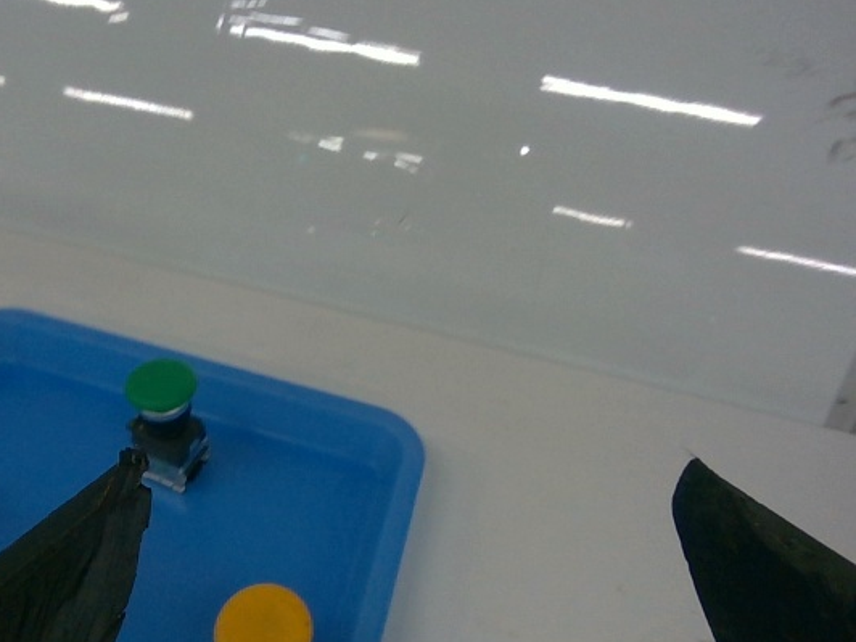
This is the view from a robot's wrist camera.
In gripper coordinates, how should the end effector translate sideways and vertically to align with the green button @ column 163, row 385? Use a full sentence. The alignment correction needed for the green button @ column 163, row 385 in the gripper's frame is 11.2 cm to the left and 12.5 cm down.
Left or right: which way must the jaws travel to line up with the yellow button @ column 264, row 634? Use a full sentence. To reach the yellow button @ column 264, row 634, the hand has to go left.
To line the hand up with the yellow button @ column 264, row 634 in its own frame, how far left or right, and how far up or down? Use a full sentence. In the tool frame, pointing the fingers straight at the yellow button @ column 264, row 634 calls for a shift of 4.4 cm to the left and 15.7 cm down.
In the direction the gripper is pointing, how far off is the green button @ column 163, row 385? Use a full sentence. For the fingertips to be even with the green button @ column 163, row 385, the arm must advance 21.1 cm.
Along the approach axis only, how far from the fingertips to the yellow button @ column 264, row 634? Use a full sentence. Depth-wise, along the approach, the yellow button @ column 264, row 634 lies in front of the fingers by 8.5 cm.
